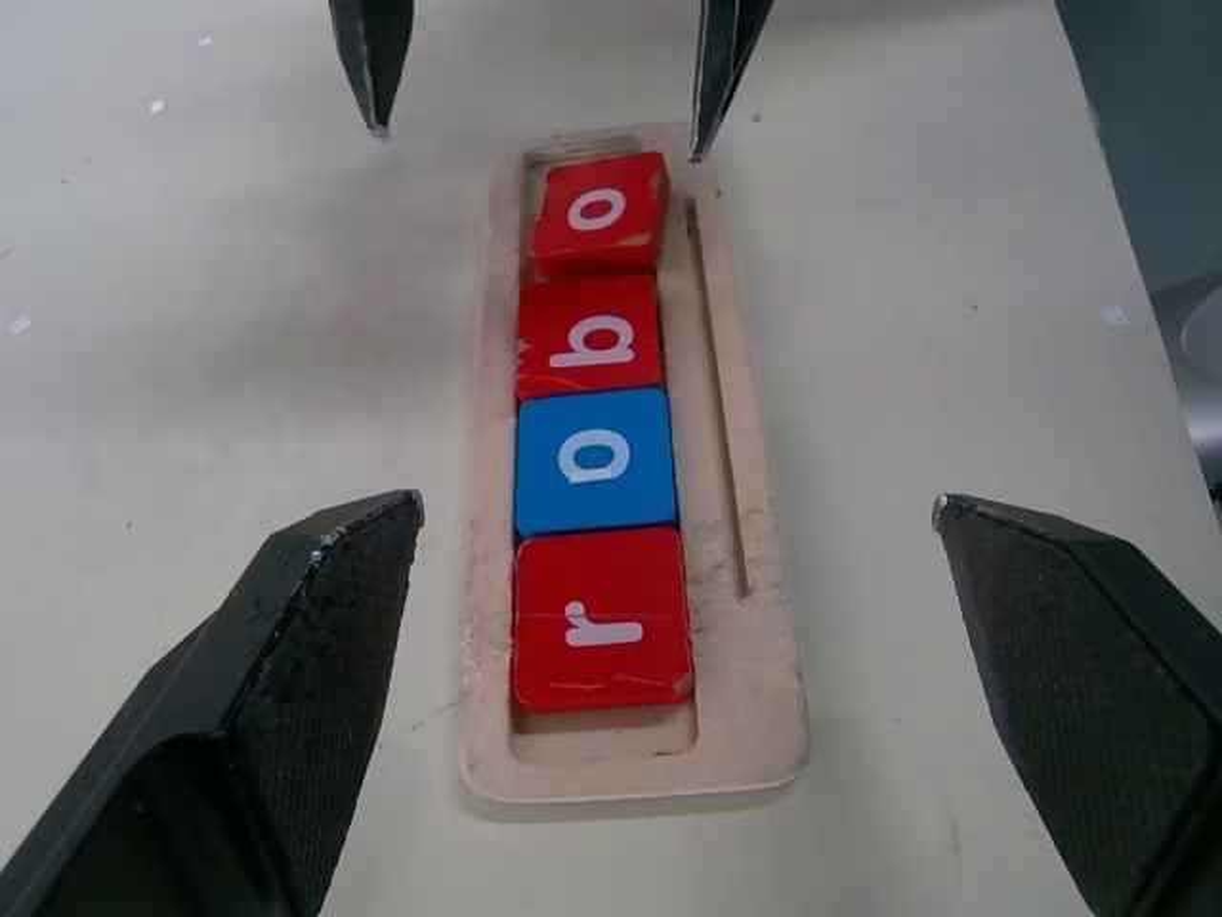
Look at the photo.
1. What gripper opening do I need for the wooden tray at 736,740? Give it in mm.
61 mm.
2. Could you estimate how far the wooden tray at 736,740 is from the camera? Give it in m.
0.129 m.
